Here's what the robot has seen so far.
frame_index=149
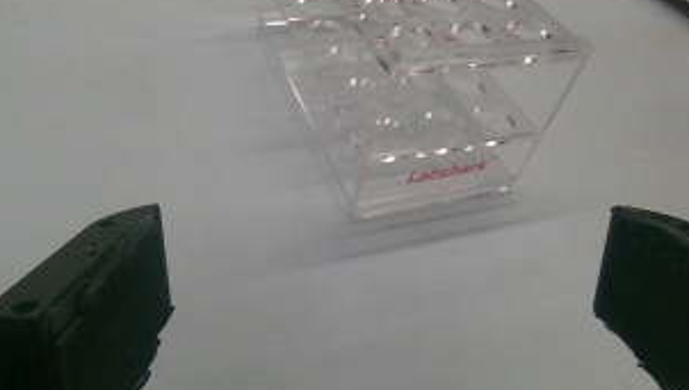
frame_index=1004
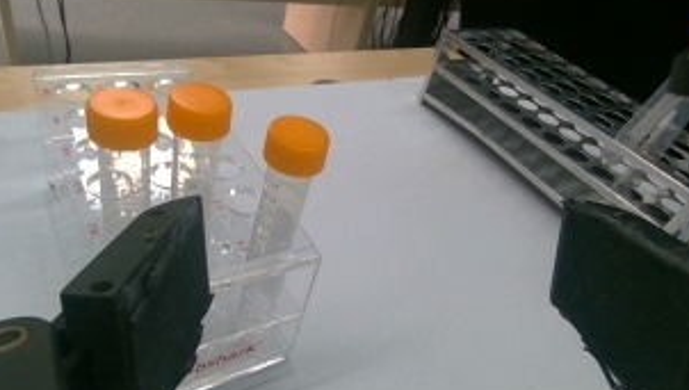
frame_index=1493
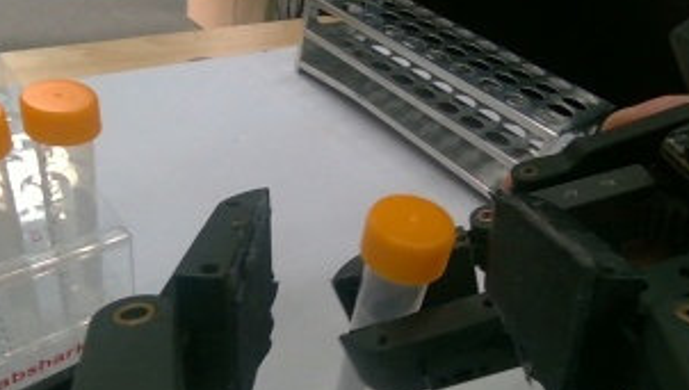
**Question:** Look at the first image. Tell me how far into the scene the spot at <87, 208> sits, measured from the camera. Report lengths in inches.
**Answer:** 7.2

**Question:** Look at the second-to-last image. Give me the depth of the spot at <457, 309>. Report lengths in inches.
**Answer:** 11.3

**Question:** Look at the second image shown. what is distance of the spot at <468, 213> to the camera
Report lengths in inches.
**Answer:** 14.3

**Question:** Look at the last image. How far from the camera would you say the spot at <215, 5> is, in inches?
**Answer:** 82.0

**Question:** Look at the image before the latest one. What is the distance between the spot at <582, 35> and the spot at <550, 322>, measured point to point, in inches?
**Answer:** 41.0

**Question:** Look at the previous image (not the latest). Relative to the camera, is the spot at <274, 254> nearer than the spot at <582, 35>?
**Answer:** Yes

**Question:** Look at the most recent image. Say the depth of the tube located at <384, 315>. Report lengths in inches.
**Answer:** 4.9

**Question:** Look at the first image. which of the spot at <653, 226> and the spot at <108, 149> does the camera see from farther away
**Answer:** spot at <108, 149>

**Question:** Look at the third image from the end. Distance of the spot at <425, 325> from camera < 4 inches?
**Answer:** No

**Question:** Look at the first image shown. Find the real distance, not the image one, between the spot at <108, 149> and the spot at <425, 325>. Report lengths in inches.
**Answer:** 5.8

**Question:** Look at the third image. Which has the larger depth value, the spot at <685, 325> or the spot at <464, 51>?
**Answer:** spot at <464, 51>

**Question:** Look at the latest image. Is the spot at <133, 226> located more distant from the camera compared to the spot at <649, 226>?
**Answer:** Yes

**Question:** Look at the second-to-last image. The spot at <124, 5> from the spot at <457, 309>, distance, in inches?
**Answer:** 90.2

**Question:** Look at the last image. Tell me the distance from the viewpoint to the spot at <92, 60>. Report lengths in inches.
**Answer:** 17.4

